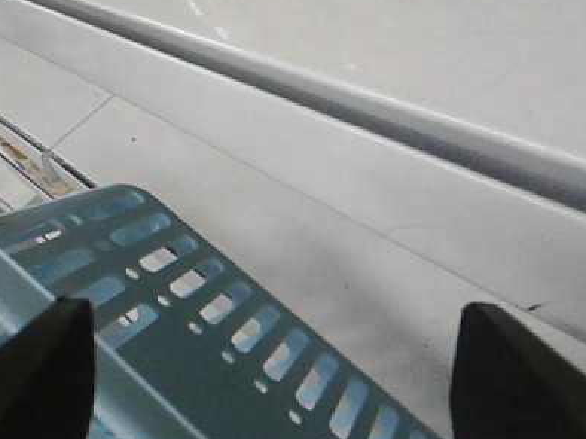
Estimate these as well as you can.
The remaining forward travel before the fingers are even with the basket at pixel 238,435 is 8.8 centimeters.
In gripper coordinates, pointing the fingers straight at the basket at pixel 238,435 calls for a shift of 1.3 centimeters left and 9.3 centimeters down.
